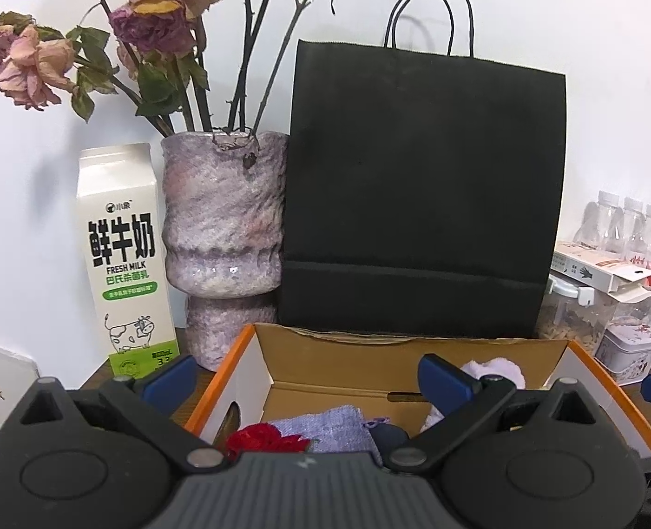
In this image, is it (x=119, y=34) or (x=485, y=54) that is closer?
(x=119, y=34)

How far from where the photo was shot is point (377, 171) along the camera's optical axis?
0.934ft

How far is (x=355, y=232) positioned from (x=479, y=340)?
0.500ft

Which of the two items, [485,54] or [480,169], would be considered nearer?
[480,169]

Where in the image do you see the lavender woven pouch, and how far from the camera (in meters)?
(337, 426), 0.233 meters

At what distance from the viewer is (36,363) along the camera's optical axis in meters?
0.515

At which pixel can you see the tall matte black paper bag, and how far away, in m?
(421, 185), 0.284 m

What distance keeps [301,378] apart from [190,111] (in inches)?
10.39

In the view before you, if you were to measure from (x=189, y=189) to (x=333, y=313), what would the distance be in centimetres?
16.8

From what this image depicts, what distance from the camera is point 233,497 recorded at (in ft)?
0.154

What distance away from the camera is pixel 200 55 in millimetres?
221

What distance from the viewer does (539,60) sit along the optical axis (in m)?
0.328

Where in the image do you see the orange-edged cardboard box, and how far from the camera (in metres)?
(403, 350), 0.303 metres

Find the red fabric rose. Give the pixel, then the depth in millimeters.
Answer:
(263, 440), 189 millimeters

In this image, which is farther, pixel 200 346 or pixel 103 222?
pixel 200 346

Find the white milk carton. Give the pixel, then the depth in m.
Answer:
(123, 259), 0.261 m

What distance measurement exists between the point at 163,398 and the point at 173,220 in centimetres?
21.9

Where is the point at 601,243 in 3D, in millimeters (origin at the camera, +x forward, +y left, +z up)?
(370, -386, 32)

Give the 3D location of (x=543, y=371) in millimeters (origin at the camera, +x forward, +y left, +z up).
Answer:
(299, -230, -109)

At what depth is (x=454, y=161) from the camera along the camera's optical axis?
27.5 cm

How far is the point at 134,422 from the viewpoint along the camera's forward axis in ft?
0.216

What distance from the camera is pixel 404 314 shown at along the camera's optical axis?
0.311 metres
